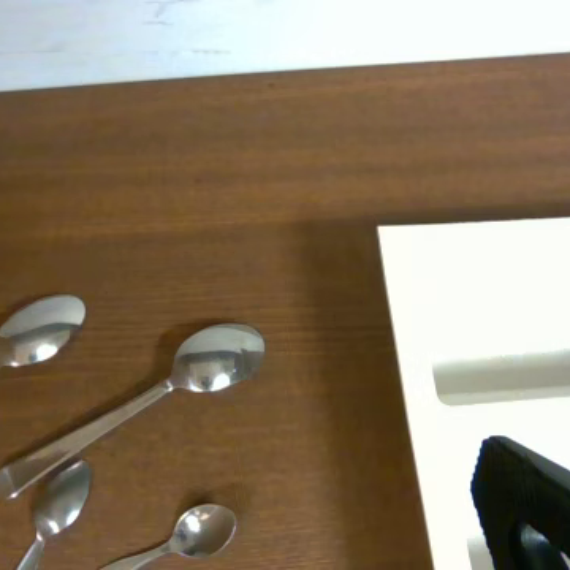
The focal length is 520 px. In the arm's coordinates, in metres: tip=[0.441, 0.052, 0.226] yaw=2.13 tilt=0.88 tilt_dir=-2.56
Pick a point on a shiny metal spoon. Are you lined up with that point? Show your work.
Shiny metal spoon: pixel (41, 325)
Spot straight below the gripper: (243, 501)
Error right in the image: about -0.135 m
Error up in the image: about 0.108 m
Image right, in the arm's axes = (cos(yaw), sin(yaw)) = (cos(2.13), sin(2.13)) = (-0.531, 0.848)
Image up, in the arm's axes = (-sin(yaw), cos(yaw)) = (-0.848, -0.531)
Move = error right * image right + error up * image up = -0.135 * (-0.531, 0.848) + 0.108 * (-0.848, -0.531) = (-0.020, -0.172) m
New position = tip + move = (0.441, 0.052) + (-0.020, -0.172) = (0.421, -0.120) m
Length of the move = sqrt((-0.020)^2 + (-0.172)^2) = 0.173 m
Lined up (within 0.02 m)? 0.173 >= 0.02, so no
